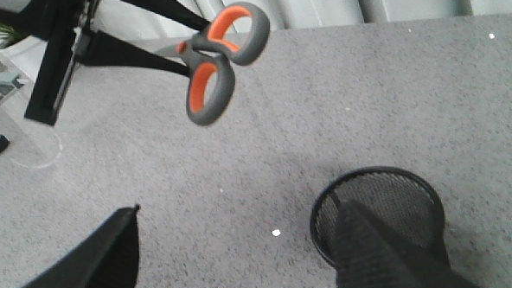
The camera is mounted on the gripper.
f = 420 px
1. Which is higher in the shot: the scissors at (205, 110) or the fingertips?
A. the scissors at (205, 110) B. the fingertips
A
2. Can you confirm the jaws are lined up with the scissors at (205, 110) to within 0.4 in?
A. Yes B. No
B
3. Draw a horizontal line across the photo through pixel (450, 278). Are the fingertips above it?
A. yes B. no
A
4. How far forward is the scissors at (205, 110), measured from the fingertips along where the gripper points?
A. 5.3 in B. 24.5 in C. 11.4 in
A
